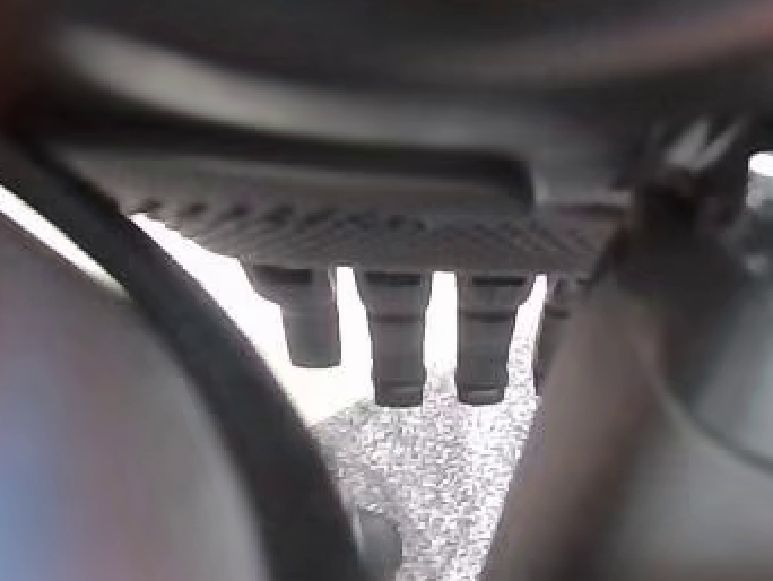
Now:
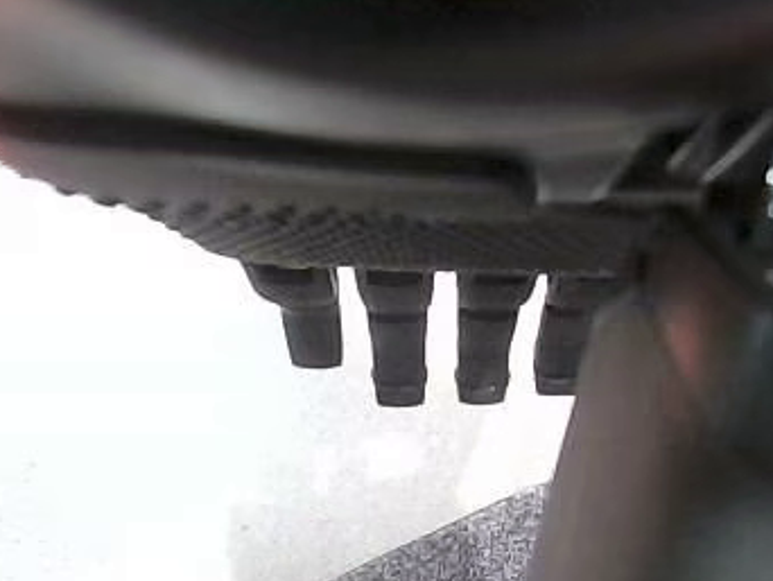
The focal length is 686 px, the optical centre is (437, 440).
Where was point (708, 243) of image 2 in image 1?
on the gripper
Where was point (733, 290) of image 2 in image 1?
on the gripper
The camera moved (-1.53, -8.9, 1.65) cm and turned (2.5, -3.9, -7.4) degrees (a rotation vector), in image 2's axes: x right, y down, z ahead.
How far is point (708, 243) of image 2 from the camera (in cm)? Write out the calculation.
Same point in image 1: it moves with the camera, so can't triangulate
Estimated depth ≈ 6.1 cm
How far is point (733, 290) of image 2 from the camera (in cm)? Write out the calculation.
Same point in image 1: it moves with the camera, so can't triangulate
Estimated depth ≈ 5.8 cm
